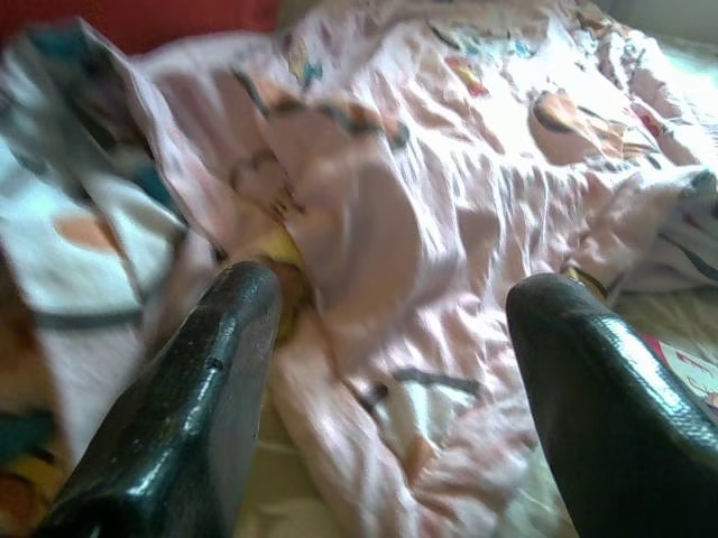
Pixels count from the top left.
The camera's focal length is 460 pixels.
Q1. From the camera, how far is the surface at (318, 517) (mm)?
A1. 246

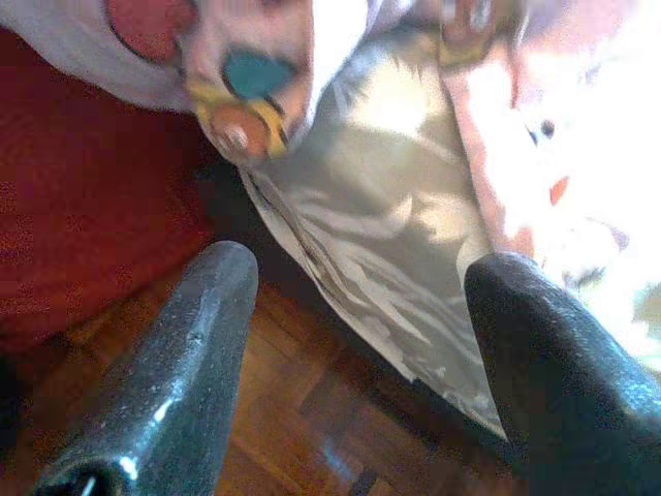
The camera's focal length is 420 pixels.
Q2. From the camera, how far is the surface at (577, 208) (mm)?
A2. 248

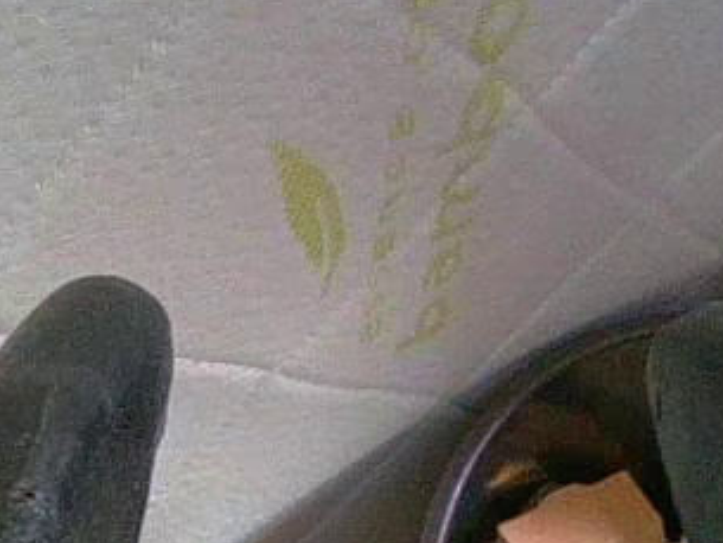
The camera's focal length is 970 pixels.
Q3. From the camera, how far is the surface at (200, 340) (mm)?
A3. 245

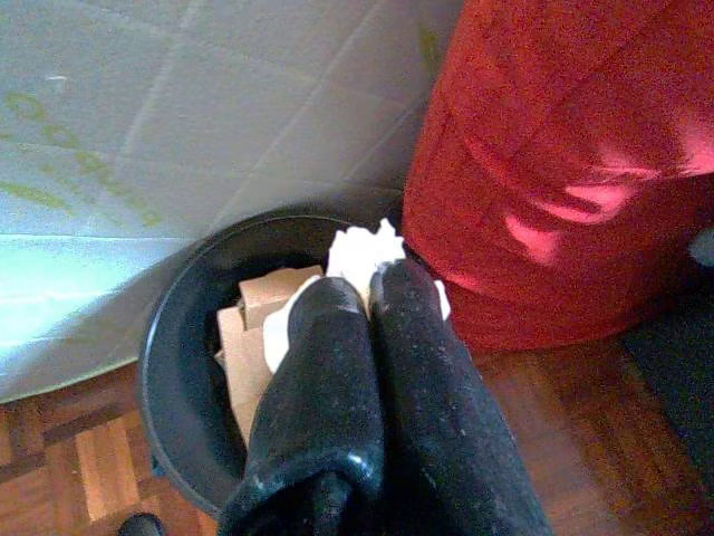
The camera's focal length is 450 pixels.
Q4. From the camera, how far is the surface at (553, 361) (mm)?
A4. 682

